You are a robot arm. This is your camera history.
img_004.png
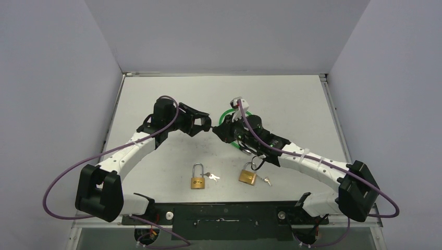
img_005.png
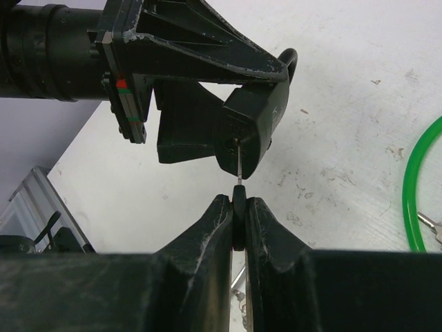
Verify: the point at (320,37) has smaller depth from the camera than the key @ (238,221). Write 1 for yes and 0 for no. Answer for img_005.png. 0
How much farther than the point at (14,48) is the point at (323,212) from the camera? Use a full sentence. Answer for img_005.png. With the point at (14,48) set to zero depth, the point at (323,212) sits at 14.9 cm.
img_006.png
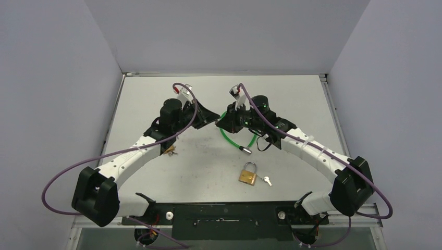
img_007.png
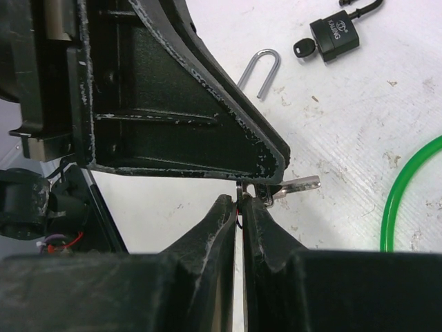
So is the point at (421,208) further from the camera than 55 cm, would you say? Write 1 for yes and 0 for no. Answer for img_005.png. 0
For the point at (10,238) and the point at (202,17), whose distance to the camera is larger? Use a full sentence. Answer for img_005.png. For the point at (10,238) versus the point at (202,17), the deeper object is the point at (10,238).
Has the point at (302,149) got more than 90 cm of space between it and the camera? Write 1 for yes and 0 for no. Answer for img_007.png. 0
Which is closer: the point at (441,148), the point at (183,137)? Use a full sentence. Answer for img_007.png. The nearer to the camera, of the point at (441,148) and the point at (183,137), is the point at (183,137).
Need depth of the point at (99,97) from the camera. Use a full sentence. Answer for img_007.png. The range from the camera to the point at (99,97) is 12.1 cm.
